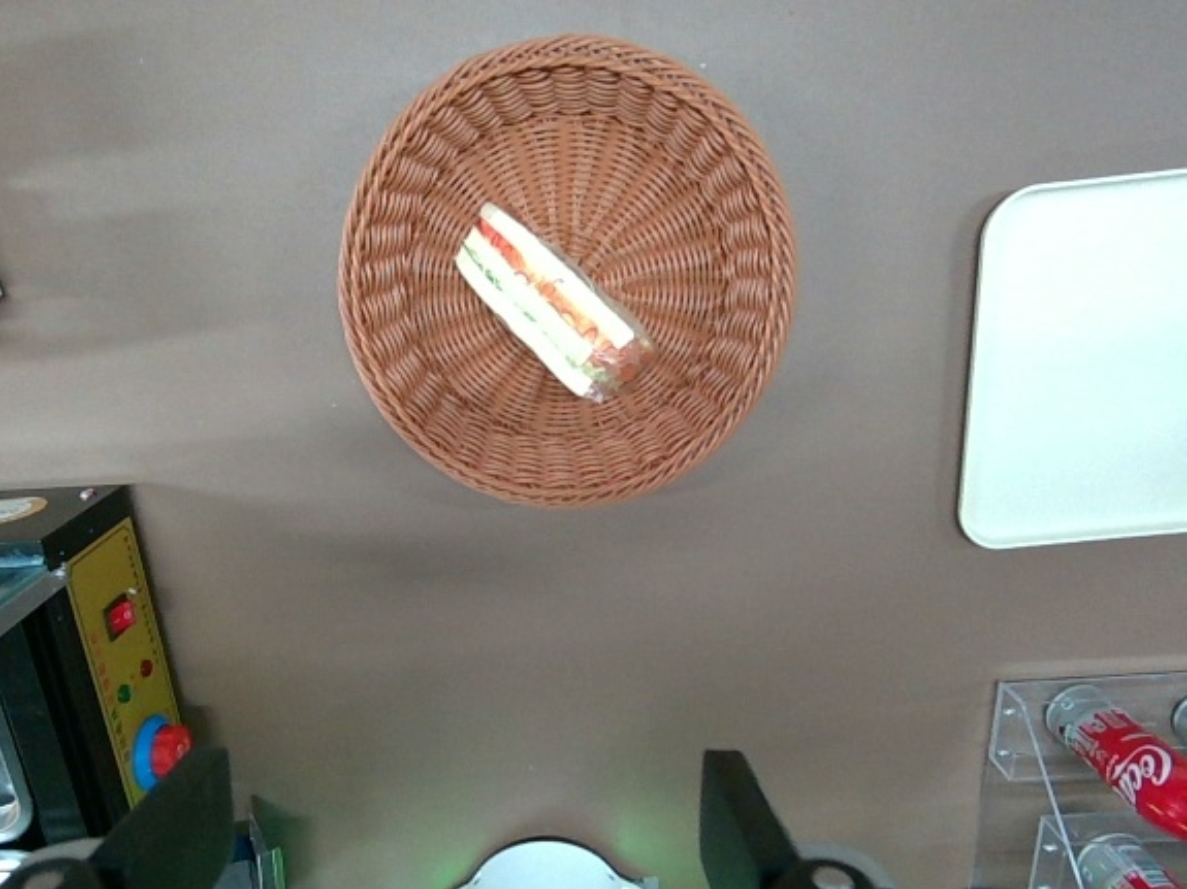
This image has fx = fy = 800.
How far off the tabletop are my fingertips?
approximately 44.9 centimeters
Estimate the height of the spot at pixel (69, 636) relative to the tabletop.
approximately 11.9 centimeters
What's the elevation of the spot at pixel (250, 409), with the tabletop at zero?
approximately 0.0 centimeters
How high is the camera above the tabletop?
approximately 58.5 centimeters
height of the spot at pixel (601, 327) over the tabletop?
approximately 11.7 centimeters
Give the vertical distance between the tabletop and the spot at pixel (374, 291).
approximately 3.6 centimeters
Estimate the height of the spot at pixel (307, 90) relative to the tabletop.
approximately 0.0 centimeters
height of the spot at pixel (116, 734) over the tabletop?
approximately 10.6 centimeters
